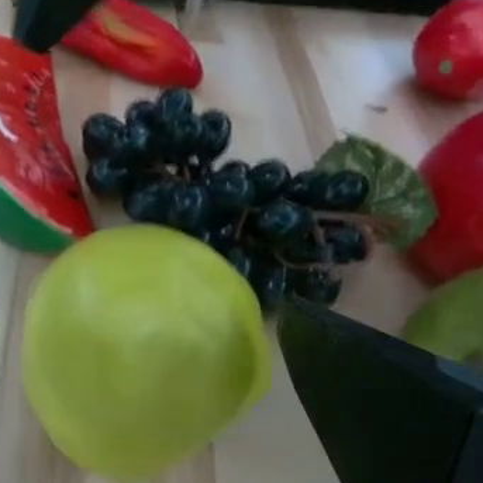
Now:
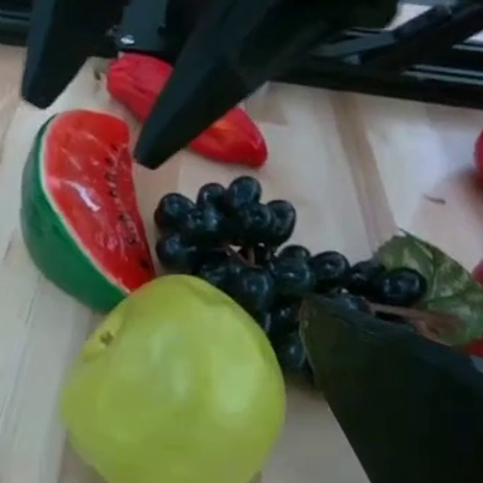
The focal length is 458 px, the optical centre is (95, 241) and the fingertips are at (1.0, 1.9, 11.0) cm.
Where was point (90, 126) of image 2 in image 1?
[5, 51]
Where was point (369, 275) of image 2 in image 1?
[311, 184]
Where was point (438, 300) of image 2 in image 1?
[382, 202]
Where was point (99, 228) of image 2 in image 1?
[19, 159]
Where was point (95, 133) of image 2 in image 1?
[11, 59]
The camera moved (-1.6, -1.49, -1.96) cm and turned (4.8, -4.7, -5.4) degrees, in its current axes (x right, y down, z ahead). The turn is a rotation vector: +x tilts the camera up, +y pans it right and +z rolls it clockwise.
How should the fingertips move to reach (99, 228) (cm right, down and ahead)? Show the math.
In image 1: (19, 159)
Lens distortion: small
With the camera's turn undone = (19, 159) rotated by (-4.8, 4.7, 5.4) degrees = (64, 194)
Disparity in x = 64 - 99 = -35 px
Pixels from centre = 64 - 95 = -31 px
Depth = (focal length * move right - pixels from centre * move ahead) / disparity = (458 * (-1.6) - (-31) * (-1.96)) / (-35) = (-732.8 - 60.76) / (-35) = -793.56 / (-35) = 22.7 cm
Right of the camera = (x - centre x) * depth / focal length = (99 - 95) * 22.7 / 458 = 0.2 cm
Down from the camera = (y - centre y) * depth / focal length = (228 - 241) * 22.7 / 458 = -0.6 cm
From the fingertips = (right, down, depth) - fingertips = (0.2, -0.6, 22.7) - (1.0, 1.9, 11.0) = (-0.8, -2.5, 11.7) cm
Between the fingers? no
